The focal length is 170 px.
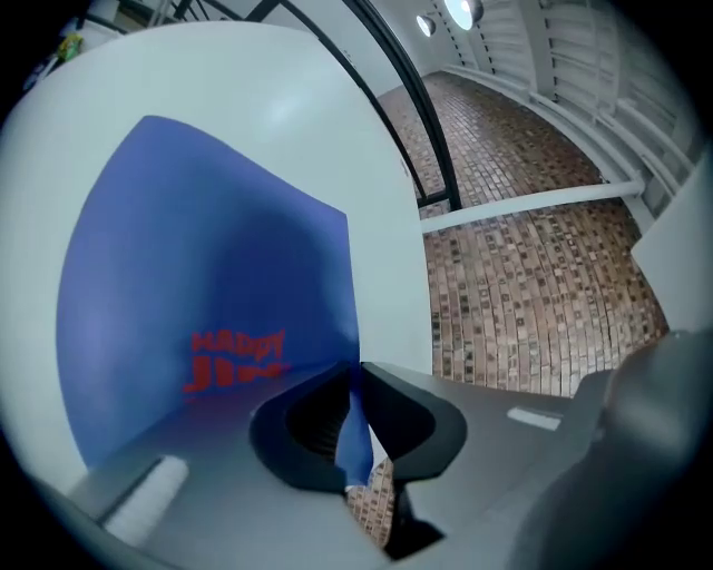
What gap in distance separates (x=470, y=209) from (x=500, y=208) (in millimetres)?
190

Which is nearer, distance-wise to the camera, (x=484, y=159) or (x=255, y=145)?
(x=255, y=145)

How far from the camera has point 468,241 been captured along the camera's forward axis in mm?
1015

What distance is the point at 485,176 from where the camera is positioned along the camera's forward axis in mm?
1058

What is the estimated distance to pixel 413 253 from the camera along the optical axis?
35.6 cm

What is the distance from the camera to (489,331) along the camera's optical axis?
784 mm

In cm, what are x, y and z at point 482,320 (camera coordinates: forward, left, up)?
(82.4, -72.5, -21.4)

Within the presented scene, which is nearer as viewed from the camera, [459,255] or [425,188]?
[459,255]

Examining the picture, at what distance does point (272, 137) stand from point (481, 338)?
112.1 centimetres

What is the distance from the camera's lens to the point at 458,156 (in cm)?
126.9

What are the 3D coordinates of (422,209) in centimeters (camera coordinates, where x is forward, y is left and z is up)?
(130.0, -55.6, 61.8)

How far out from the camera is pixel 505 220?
892mm

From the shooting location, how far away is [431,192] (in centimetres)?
130.1

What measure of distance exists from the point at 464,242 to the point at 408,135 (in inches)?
76.37

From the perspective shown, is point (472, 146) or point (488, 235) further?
point (472, 146)

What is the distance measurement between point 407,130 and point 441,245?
6.891 feet

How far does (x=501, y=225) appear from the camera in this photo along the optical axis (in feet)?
2.96

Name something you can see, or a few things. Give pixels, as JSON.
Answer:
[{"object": "blue cover", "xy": [212, 278]}]
